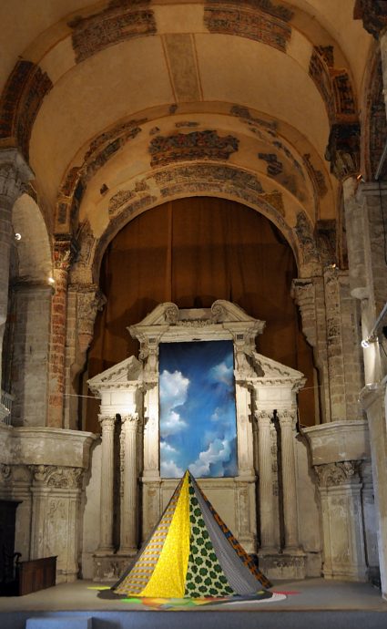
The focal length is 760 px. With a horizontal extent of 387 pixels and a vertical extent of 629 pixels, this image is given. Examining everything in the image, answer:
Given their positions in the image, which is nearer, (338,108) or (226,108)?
(338,108)

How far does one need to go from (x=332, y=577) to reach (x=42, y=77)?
31.2ft

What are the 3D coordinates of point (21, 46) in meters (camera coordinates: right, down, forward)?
(-2.67, -4.16, 11.86)

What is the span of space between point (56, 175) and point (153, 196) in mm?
2747

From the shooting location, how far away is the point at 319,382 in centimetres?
1470

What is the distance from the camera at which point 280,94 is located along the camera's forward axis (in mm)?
13383

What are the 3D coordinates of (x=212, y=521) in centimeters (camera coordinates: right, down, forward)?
(27, 291, 1073)

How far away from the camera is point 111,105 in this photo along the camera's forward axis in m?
14.0

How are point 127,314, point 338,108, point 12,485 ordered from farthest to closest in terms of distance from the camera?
1. point 127,314
2. point 12,485
3. point 338,108

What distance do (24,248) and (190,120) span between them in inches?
160

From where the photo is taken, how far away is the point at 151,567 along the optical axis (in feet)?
33.7

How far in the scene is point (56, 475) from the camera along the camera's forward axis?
1341cm

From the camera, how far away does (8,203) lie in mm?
11445

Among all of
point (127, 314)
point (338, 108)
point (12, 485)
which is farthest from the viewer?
point (127, 314)

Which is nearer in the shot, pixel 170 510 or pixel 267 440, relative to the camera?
pixel 170 510

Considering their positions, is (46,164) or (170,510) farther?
(46,164)

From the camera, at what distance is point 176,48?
512 inches

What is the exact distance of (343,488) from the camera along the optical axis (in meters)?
13.1

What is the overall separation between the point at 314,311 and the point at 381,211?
4832 millimetres

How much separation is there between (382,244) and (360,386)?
432 centimetres

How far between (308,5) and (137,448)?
8.34 m

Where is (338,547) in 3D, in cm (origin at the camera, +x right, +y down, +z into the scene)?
(244, 393, 1290)

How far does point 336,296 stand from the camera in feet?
46.7
